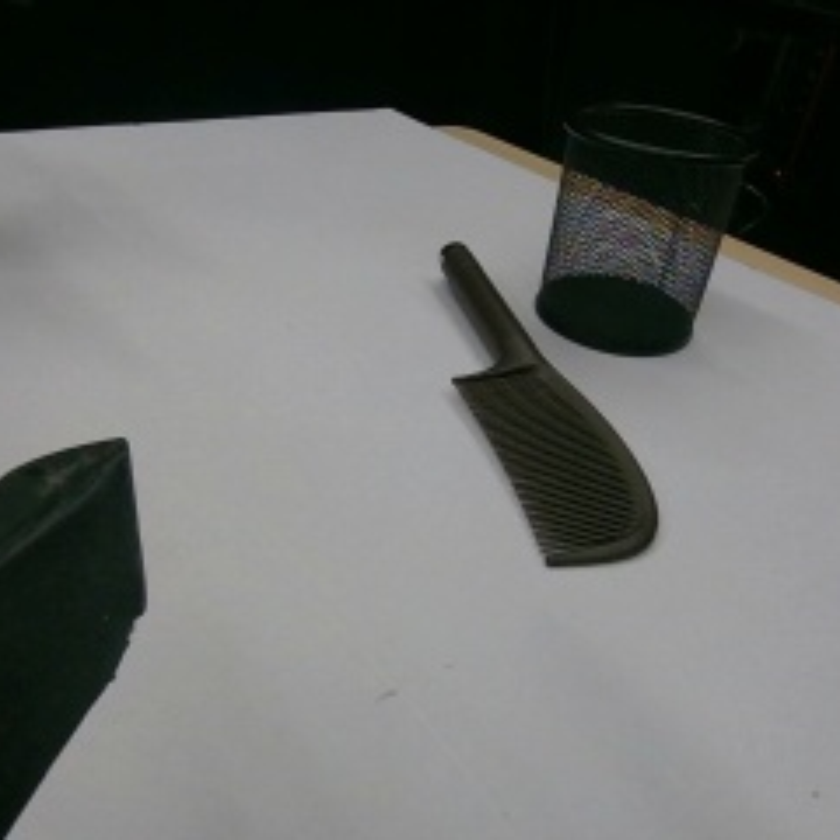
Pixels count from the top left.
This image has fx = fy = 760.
Question: A graduated filter darkens the photo progressively toward its bottom edge. Which of the comb or the cup gets darkened more?
Answer: The comb

Question: If you read the image row by row starting at the top edge, which of the comb or the cup comes up first?
Answer: The cup

Question: Sweeping your eyes across from the left edge, would the comb be seen before or after the midpoint?
Answer: After

